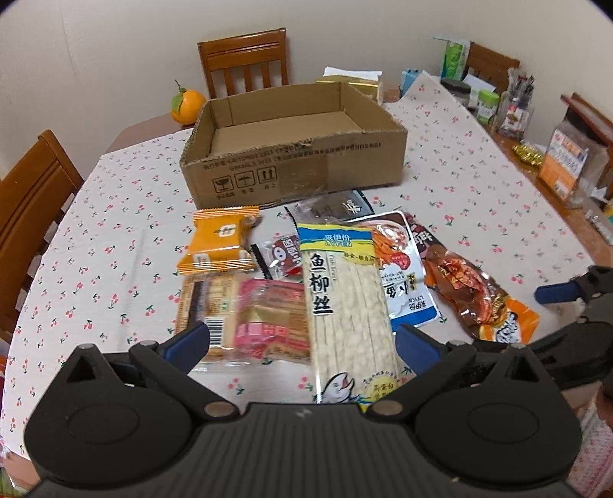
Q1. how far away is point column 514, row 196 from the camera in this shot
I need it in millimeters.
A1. about 323 millimeters

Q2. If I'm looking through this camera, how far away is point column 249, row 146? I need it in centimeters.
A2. about 40.6 centimeters

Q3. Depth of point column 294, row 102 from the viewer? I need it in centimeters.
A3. about 45.9 centimeters

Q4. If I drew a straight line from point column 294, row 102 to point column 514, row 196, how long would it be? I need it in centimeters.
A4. about 39.8 centimeters

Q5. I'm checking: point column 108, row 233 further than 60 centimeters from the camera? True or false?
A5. false

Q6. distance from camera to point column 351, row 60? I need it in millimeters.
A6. about 1131 millimeters

